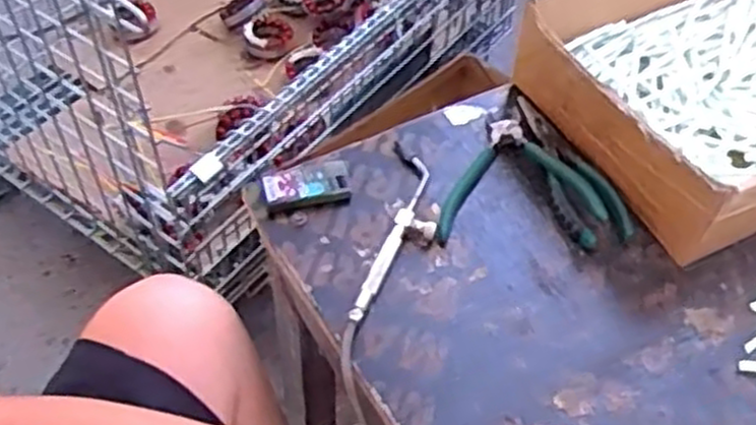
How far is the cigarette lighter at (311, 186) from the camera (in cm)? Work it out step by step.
Edge pixels: (263, 193), (348, 178)
True size parallel to the image plane ≈ 6.9 cm
Apparent size = sqrt((348 - 263)^2 + (193 - 178)^2) = 86 px
Focal length ≈ 800 px
Distance from the camera = focal length * true size / apparent size = 800 * 6.9 / 86 = 64.2 cm
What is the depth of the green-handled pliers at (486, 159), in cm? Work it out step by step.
Edge pixels: (439, 214), (608, 214)
True size parallel to the image plane ≈ 13.7 cm
Apparent size = 608 - 439 = 169 px
Distance from the camera = focal length * true size / apparent size = 800 * 13.7 / 169 = 64.9 cm
